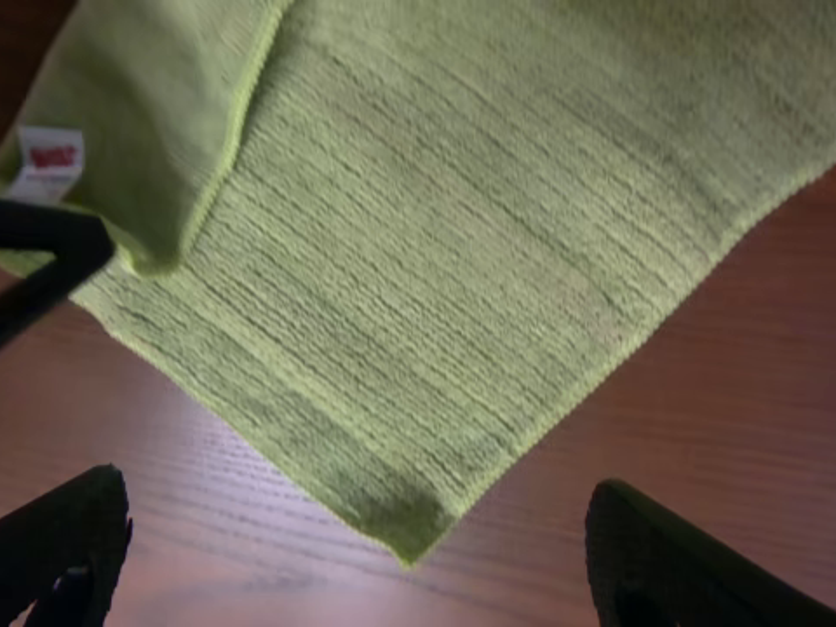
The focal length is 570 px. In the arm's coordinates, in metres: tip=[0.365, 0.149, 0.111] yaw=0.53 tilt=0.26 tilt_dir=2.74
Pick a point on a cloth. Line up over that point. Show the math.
Cloth: pixel (424, 208)
Where the gripper would land: (408, 332)
Offset right in the image: about 0.004 m
Offset up in the image: about 0.046 m
Image right, in the arm's axes = (cos(yaw), sin(yaw)) = (cos(0.53), sin(0.53)) = (0.863, 0.506)
Image up, in the arm's axes = (-sin(yaw), cos(yaw)) = (-0.506, 0.863)
Move = offset right * image right + offset up * image up = 0.004 * (0.863, 0.506) + 0.046 * (-0.506, 0.863) = (-0.020, 0.042) m
Goal = tip + move = (0.365, 0.149) + (-0.020, 0.042) = (0.345, 0.191) m
Length of the move = sqrt((-0.020)^2 + 0.042^2) = 0.047 m
Already lined up (within 0.02 m)? 0.047 >= 0.02, so no
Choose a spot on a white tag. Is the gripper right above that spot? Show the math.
White tag: pixel (53, 147)
Where the gripper would land: (408, 332)
Offset right in the image: about -0.130 m
Offset up in the image: about 0.068 m
Image right, in the arm's axes = (cos(yaw), sin(yaw)) = (cos(0.53), sin(0.53)) = (0.863, 0.506)
Image up, in the arm's axes = (-sin(yaw), cos(yaw)) = (-0.506, 0.863)
Move = offset right * image right + offset up * image up = -0.130 * (0.863, 0.506) + 0.068 * (-0.506, 0.863) = (-0.147, -0.007) m
Goal = tip + move = (0.365, 0.149) + (-0.147, -0.007) = (0.218, 0.142) m
Length of the move = sqrt((-0.147)^2 + (-0.007)^2) = 0.147 m
Lined up (within 0.02 m)? 0.147 >= 0.02, so no
